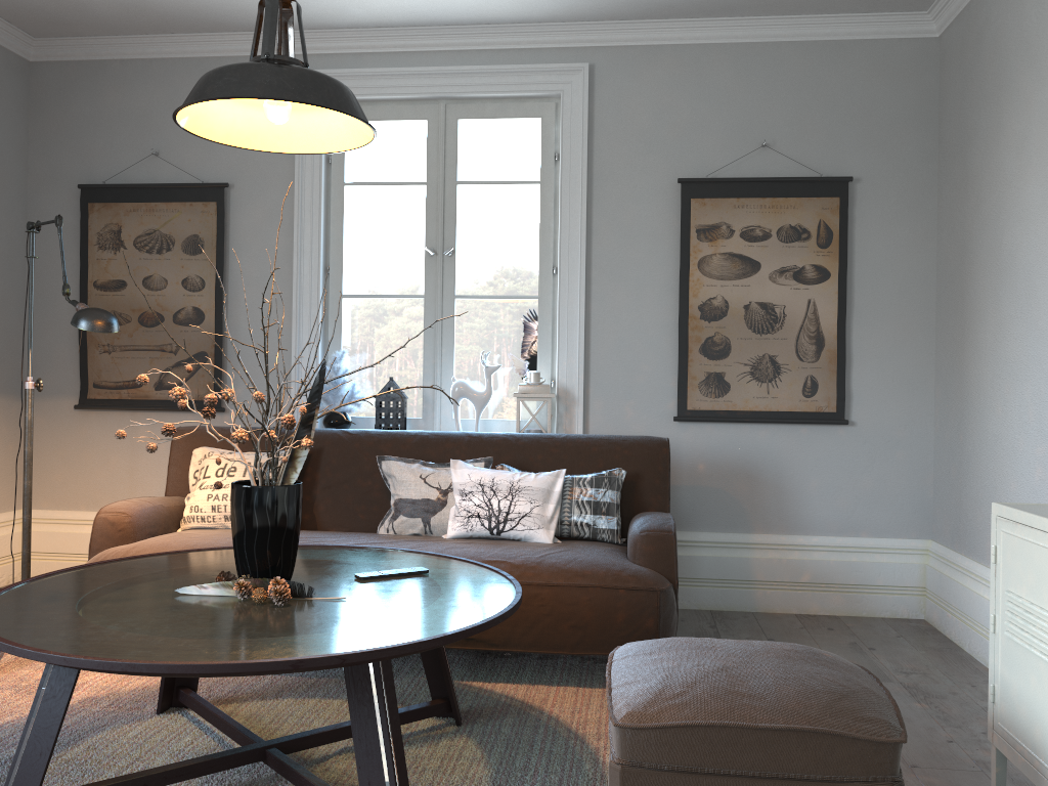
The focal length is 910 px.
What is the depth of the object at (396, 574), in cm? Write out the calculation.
Endpoints: (354, 578), (428, 570)
True size ≈ 20.6 cm
Size in the image = √((428 − 354)² + (578 − 570)²) = 74 px
Distance = focal length × true size / size in the image = 910 × 20.6 / 74 = 253.3 cm
